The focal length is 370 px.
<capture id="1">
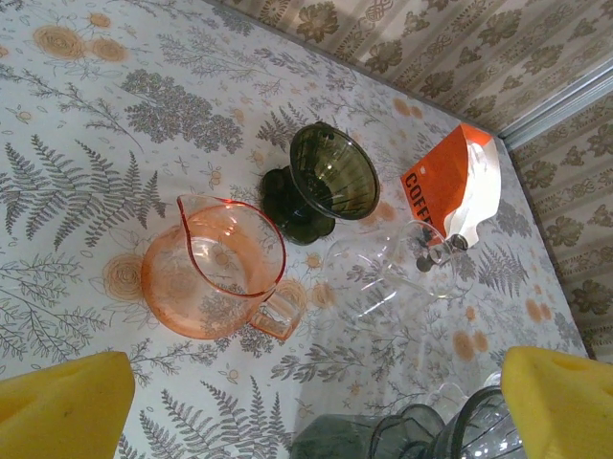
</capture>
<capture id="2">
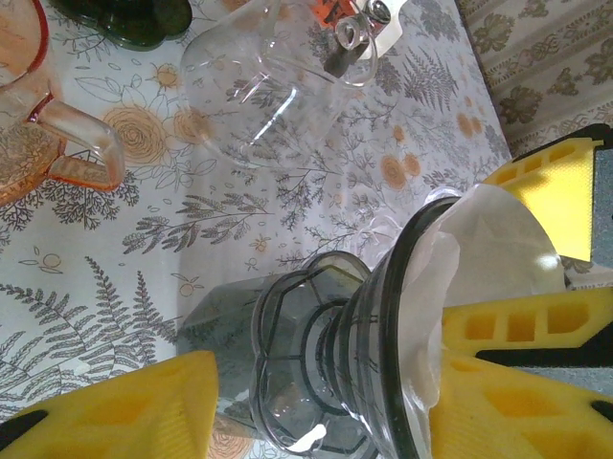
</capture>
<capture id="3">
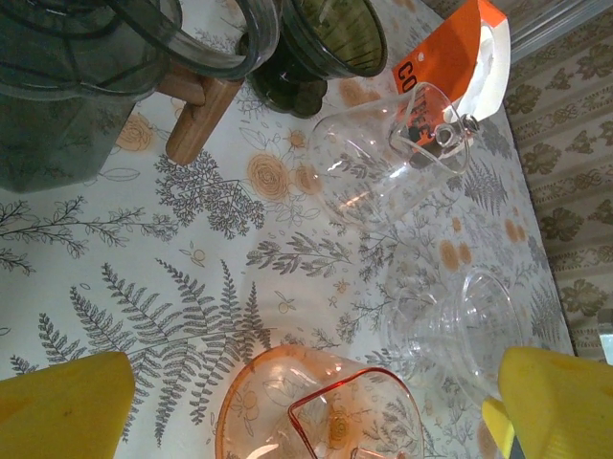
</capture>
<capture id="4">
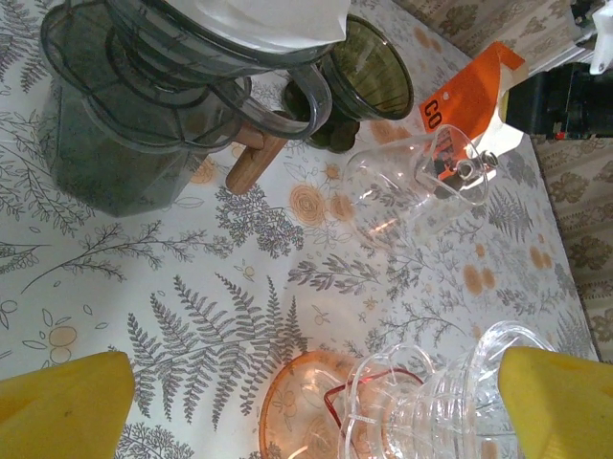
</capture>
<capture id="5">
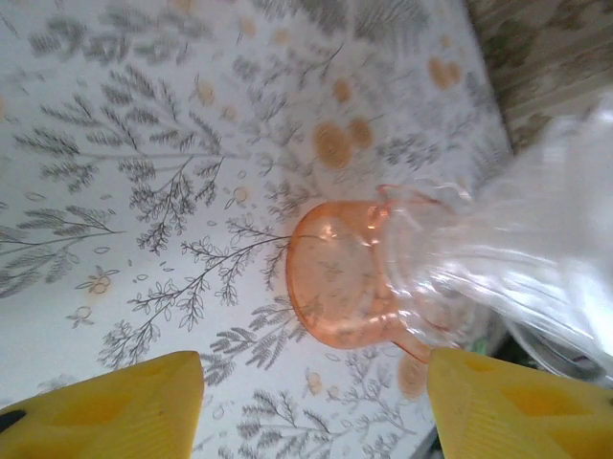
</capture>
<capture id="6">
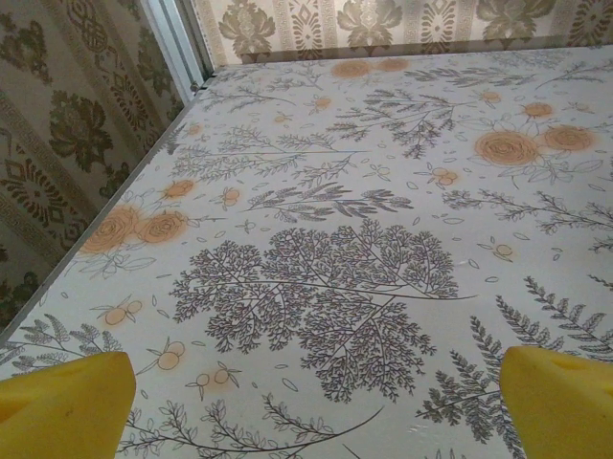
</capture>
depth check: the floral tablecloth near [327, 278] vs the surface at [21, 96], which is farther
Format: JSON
{"estimate": "surface at [21, 96]"}
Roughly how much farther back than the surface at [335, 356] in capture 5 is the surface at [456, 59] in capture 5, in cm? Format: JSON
{"estimate_cm": 20.1}
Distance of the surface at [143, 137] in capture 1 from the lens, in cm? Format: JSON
{"estimate_cm": 35.5}
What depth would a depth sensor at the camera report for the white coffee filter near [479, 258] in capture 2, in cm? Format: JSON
{"estimate_cm": 13.4}
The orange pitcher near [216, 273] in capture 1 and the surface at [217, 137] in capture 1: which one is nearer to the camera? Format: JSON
{"estimate": "orange pitcher near [216, 273] in capture 1"}
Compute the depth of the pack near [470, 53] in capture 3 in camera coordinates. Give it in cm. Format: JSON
{"estimate_cm": 39.0}
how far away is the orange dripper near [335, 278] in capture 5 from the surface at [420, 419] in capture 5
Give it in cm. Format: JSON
{"estimate_cm": 14.8}
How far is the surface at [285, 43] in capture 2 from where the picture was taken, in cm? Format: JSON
{"estimate_cm": 34.8}
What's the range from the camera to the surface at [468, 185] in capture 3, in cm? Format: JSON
{"estimate_cm": 54.1}
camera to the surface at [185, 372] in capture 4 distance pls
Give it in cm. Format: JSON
{"estimate_cm": 23.7}
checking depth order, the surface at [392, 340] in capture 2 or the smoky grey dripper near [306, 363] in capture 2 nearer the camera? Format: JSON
{"estimate": "surface at [392, 340] in capture 2"}
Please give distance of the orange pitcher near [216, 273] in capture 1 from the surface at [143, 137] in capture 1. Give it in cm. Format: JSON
{"estimate_cm": 14.9}
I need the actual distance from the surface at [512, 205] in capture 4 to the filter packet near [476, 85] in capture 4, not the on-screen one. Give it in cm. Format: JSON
{"estimate_cm": 26.1}
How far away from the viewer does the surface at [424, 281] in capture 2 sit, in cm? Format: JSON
{"estimate_cm": 8.9}
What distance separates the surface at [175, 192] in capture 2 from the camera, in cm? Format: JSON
{"estimate_cm": 24.4}
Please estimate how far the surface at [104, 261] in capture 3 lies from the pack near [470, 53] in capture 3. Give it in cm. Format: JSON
{"estimate_cm": 39.5}
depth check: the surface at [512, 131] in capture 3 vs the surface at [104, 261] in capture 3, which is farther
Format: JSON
{"estimate": "surface at [512, 131] in capture 3"}
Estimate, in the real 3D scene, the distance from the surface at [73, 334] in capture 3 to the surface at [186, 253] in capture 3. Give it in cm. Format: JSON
{"estimate_cm": 7.6}
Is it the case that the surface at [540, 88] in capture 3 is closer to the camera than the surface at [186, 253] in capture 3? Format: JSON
{"estimate": false}
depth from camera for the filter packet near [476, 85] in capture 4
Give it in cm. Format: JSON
{"estimate_cm": 44.6}
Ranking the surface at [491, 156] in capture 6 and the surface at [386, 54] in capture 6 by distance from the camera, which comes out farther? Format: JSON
{"estimate": "surface at [386, 54] in capture 6"}
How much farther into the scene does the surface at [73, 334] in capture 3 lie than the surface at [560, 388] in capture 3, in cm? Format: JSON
{"estimate_cm": 11.6}
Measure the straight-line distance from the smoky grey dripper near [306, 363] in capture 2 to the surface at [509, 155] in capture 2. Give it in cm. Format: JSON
{"estimate_cm": 59.8}
